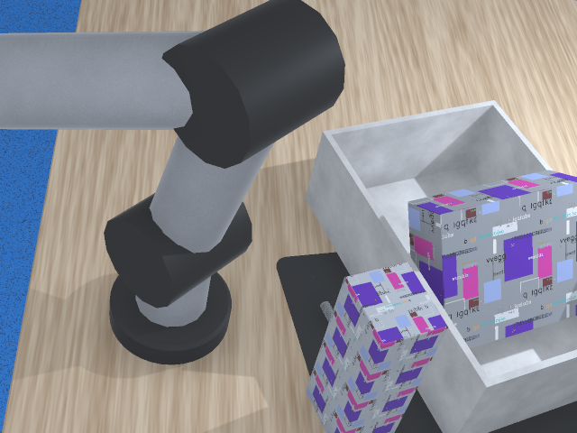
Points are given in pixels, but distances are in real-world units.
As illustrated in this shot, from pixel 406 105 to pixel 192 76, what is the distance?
724 mm

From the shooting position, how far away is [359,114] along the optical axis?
1322 millimetres

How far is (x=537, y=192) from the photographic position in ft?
3.292

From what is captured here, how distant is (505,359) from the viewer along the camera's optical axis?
1056 mm

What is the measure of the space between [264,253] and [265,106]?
462 millimetres

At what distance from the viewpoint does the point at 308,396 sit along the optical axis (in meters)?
0.979

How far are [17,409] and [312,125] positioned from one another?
586 mm

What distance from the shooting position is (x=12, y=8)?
2.400 metres

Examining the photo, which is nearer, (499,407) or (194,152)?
(194,152)

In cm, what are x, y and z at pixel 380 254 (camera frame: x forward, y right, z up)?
(102.7, 10.5, -4.4)

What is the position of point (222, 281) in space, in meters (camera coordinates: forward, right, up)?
(1.024, -0.076, -0.075)

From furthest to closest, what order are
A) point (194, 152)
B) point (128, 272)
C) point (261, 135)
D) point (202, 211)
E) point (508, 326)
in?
point (508, 326) → point (128, 272) → point (202, 211) → point (194, 152) → point (261, 135)

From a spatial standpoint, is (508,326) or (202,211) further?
(508,326)

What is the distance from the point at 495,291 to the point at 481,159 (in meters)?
0.283

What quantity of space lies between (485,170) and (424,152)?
9.7 centimetres

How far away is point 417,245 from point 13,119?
18.74 inches

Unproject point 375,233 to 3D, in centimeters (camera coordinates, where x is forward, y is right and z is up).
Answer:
(102.6, 10.0, -1.9)

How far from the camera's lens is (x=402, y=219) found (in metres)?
1.183

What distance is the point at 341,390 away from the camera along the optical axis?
2.934 feet

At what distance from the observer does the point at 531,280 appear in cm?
102.8

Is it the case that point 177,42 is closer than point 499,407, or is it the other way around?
point 177,42

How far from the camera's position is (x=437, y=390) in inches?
38.15

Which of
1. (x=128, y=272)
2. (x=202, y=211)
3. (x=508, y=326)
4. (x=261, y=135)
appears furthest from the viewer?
(x=508, y=326)
